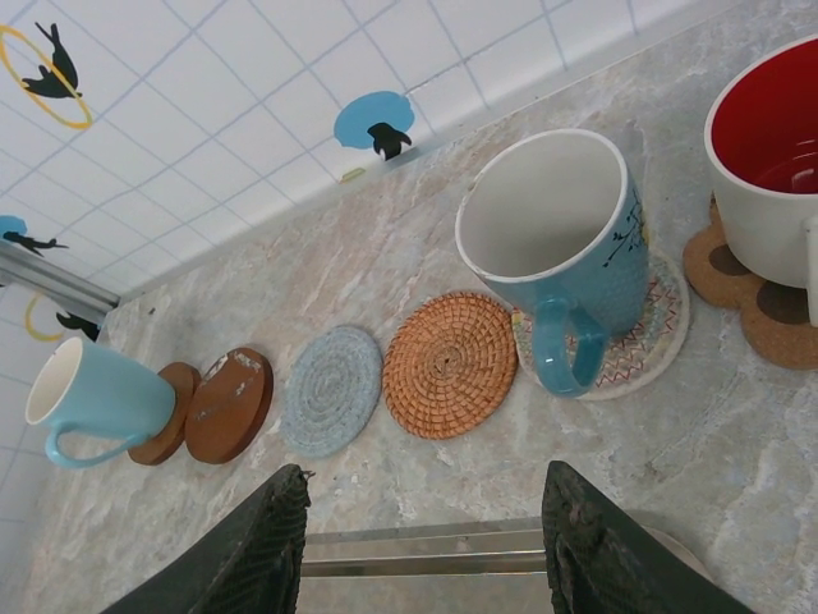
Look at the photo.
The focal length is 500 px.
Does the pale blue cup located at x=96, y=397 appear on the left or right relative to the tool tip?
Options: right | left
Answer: left
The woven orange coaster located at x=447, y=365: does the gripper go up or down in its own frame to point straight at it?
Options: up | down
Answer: down
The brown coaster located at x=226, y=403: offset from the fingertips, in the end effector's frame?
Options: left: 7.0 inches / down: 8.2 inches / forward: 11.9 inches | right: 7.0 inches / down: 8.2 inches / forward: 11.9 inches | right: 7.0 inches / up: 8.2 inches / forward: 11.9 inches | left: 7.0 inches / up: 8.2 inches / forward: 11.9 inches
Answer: left: 7.0 inches / down: 8.2 inches / forward: 11.9 inches
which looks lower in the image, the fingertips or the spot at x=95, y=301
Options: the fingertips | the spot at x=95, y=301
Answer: the fingertips
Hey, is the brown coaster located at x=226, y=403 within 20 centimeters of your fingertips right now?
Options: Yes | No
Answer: No
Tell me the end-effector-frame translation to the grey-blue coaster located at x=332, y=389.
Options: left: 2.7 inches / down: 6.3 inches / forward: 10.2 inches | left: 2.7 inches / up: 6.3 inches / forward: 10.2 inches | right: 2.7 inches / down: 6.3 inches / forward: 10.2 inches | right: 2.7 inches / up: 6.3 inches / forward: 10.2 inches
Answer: left: 2.7 inches / down: 6.3 inches / forward: 10.2 inches
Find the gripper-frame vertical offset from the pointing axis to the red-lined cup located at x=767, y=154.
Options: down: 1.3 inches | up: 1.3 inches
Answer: up: 1.3 inches
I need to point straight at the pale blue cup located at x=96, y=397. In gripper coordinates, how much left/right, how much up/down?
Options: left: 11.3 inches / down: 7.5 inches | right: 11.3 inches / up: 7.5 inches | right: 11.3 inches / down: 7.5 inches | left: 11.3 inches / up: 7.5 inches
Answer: left: 11.3 inches / down: 7.5 inches
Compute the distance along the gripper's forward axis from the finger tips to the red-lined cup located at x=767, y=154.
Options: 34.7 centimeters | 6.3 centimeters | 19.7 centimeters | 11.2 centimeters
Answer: 19.7 centimeters
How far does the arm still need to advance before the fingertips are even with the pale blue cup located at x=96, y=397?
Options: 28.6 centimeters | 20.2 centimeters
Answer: 28.6 centimeters
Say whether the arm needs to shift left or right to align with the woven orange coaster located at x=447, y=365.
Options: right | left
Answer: right
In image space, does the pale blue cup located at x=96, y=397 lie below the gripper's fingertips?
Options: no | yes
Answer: no
